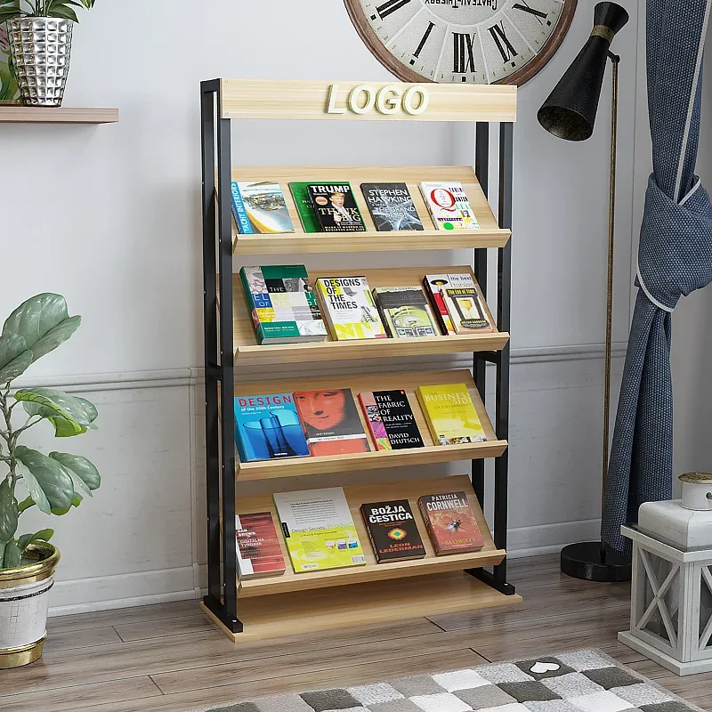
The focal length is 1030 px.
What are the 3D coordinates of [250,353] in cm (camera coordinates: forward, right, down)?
(282, -29, -1)

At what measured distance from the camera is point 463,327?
3.11 metres

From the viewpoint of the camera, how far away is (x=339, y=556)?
3053mm

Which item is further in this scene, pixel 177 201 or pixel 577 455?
pixel 577 455

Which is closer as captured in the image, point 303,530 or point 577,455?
point 303,530

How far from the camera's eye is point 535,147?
346 centimetres

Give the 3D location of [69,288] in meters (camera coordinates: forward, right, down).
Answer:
(2.98, -0.83, -0.19)

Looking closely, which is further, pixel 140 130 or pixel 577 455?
pixel 577 455

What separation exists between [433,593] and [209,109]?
1610 mm

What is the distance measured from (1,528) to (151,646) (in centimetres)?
55

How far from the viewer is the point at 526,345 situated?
11.7 ft

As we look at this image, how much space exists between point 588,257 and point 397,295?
0.86 meters

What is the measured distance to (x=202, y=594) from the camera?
323 centimetres

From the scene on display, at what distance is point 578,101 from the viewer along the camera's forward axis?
3.10m

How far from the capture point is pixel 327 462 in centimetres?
295

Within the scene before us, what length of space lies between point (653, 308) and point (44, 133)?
6.22 feet

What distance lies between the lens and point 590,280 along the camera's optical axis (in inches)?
142

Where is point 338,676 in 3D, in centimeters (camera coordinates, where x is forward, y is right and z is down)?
(266, -4, 83)

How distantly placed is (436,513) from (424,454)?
0.26 metres

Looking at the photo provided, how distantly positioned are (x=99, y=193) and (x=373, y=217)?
2.61 feet

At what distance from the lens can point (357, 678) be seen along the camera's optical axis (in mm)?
2645
